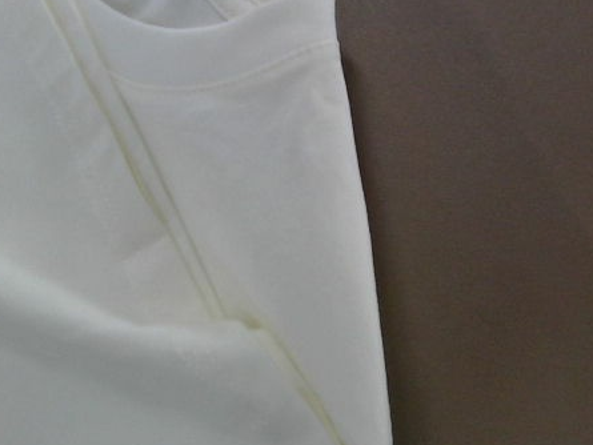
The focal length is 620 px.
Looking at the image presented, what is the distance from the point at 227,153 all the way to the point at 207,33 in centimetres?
4.5

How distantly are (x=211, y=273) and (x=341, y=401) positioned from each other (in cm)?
6.3

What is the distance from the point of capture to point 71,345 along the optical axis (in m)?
0.227

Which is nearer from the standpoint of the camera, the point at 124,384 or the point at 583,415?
the point at 583,415

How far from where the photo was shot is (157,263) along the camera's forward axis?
225mm

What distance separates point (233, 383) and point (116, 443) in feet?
0.176

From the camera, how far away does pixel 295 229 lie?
20.3cm

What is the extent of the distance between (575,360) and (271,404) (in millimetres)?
98

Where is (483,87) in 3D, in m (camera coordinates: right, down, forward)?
(0.063, -0.046, 0.204)

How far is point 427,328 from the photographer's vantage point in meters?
0.205

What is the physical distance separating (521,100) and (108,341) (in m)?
0.165

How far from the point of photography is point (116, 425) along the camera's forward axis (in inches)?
8.91

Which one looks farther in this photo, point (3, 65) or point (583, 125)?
point (3, 65)

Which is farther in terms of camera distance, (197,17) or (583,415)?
(197,17)

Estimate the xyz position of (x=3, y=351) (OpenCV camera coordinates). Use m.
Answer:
(-0.108, 0.047, 0.235)

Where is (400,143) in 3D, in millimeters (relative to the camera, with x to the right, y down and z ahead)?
(36, -27, 209)

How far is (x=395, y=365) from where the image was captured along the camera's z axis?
207 millimetres

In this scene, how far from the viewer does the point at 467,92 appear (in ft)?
0.673

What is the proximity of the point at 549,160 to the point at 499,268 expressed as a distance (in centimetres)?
3.9

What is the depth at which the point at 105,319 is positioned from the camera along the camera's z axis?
0.737ft

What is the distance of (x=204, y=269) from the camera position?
0.218 metres
